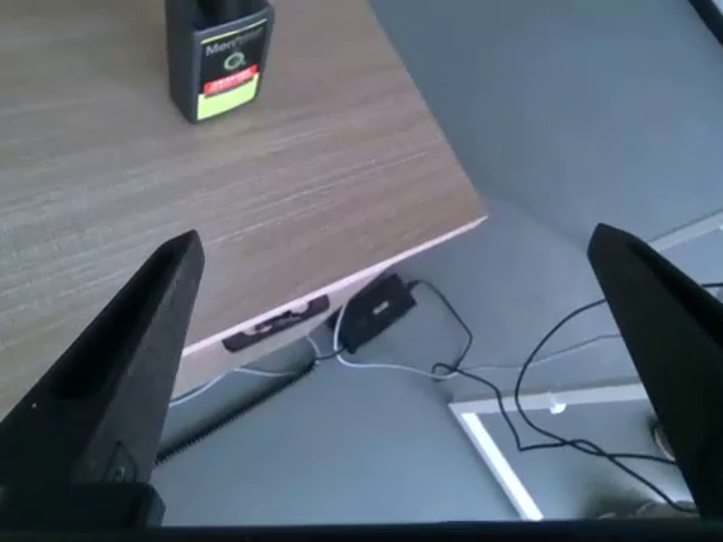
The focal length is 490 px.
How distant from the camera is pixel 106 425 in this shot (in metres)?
0.070

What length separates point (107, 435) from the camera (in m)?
0.071

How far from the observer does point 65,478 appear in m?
0.061

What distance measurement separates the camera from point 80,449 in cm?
6.5

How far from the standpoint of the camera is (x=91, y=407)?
7.1cm

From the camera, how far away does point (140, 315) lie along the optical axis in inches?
3.53

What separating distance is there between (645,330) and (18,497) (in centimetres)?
10.8

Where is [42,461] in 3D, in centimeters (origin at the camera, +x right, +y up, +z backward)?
(-4.2, -2.5, -6.3)

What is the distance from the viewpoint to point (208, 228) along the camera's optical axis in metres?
0.295

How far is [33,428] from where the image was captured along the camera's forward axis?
0.068 meters

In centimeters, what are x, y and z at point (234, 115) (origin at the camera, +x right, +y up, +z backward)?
(-8.7, 10.6, -33.2)

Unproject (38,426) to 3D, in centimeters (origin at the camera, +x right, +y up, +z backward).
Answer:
(-4.5, -2.2, -6.8)

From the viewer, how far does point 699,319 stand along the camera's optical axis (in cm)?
8.7
